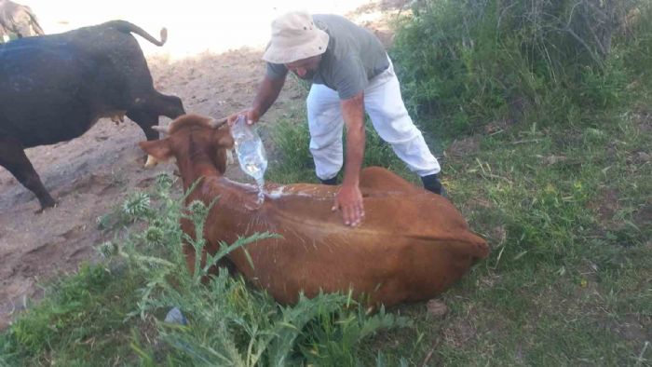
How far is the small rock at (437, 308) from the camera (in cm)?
327.5
